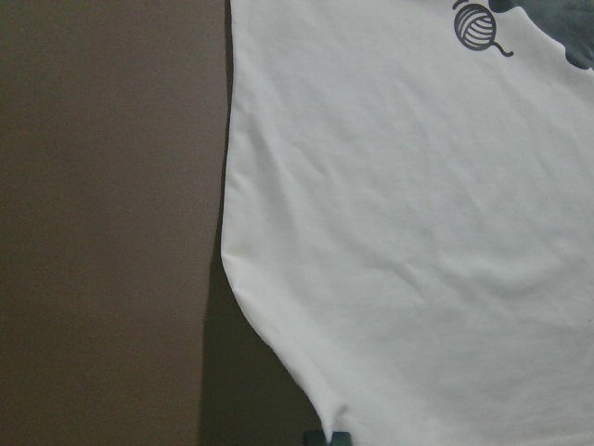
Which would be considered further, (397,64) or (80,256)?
(397,64)

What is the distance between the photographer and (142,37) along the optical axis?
0.736 ft

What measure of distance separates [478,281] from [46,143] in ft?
0.79

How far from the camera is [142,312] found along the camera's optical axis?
0.20 meters

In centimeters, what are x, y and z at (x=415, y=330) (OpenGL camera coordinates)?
(6.5, -5.8, -23.9)

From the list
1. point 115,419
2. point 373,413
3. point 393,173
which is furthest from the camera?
point 393,173

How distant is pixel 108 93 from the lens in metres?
0.21

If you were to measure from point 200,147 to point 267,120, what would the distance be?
0.128 ft

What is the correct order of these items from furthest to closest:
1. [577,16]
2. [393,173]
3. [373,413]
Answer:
[577,16] > [393,173] > [373,413]

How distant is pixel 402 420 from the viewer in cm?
23.0

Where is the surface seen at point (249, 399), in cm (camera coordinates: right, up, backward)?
(-2.4, -8.5, -21.2)

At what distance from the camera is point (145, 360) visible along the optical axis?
202 mm

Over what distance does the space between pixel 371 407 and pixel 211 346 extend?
0.295ft

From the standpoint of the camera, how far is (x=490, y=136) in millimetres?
271

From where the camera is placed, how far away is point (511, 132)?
27.6 cm

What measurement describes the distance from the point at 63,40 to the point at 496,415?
0.31 meters

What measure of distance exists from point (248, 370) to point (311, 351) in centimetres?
3.3

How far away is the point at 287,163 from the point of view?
234 millimetres

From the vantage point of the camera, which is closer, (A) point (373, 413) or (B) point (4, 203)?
(B) point (4, 203)

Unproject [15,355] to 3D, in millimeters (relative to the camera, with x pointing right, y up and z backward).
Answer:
(-124, -57, -189)

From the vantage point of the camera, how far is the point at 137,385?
20.0 centimetres

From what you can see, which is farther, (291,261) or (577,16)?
(577,16)

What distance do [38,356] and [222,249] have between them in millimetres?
94
